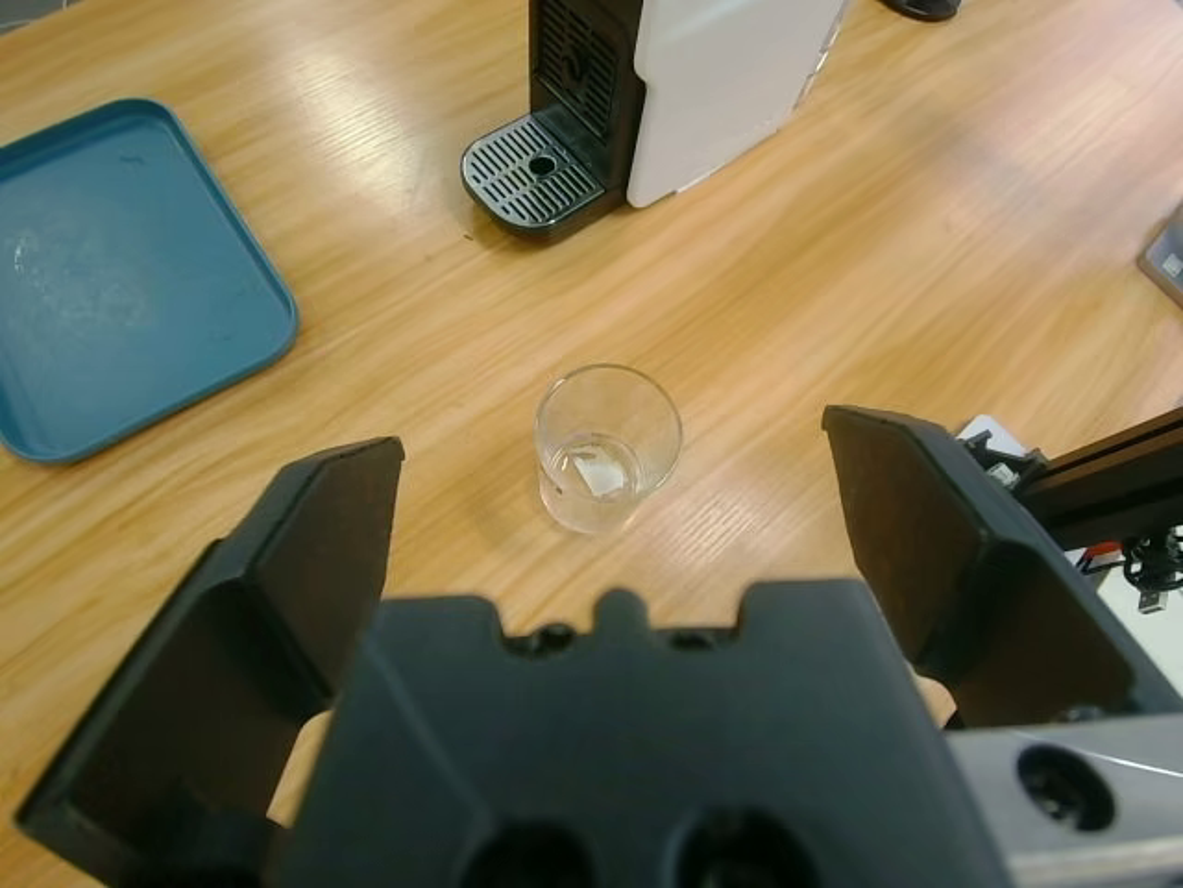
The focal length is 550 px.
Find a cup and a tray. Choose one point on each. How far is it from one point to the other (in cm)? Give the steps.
Cup: pixel (605, 424), depth ≈ 34.7 cm
Tray: pixel (141, 295), depth ≈ 33.3 cm
Difference in the image plane ≈ 29.6 cm
Depth difference = 34.7 - 33.3 = 1.4 cm
Total distance = sqrt(difference in the image plane^2 + depth difference^2) = sqrt(29.6^2 + 1.4^2) = 29.6 cm
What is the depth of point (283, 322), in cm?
34.1
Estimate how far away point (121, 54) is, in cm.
38.9
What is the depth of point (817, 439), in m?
0.372
